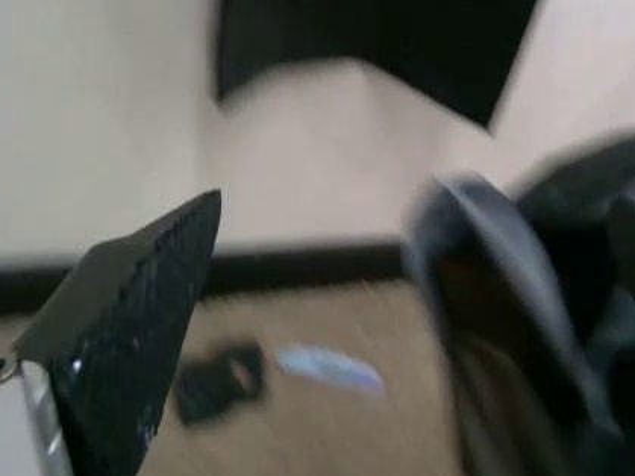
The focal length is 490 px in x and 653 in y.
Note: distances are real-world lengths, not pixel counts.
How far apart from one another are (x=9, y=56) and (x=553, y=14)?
497 millimetres

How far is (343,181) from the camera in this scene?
1.711 feet

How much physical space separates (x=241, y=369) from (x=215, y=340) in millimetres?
37

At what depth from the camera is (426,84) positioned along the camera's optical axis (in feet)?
1.438

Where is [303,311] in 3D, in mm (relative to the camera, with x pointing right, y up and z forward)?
(-13, -62, 563)

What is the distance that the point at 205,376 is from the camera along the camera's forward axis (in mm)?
488

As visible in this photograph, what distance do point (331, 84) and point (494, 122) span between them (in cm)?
15.5

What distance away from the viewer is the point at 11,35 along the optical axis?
35.2 cm

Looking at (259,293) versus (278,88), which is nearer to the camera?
(278,88)

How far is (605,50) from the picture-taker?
549mm

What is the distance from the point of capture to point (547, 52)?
0.522 metres

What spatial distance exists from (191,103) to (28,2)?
12.2cm

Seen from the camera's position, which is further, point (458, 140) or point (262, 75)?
point (458, 140)

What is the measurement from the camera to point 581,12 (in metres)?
0.507

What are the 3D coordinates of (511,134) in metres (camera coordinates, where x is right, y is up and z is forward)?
(0.237, 0.095, 0.570)

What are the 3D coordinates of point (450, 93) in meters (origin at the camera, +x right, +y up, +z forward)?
(0.123, 0.100, 0.436)

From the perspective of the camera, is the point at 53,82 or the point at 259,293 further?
the point at 259,293

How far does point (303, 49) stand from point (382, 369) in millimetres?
280

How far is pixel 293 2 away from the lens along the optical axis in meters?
0.359

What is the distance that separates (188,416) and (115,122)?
0.659 feet

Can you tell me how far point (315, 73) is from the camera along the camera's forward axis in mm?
444
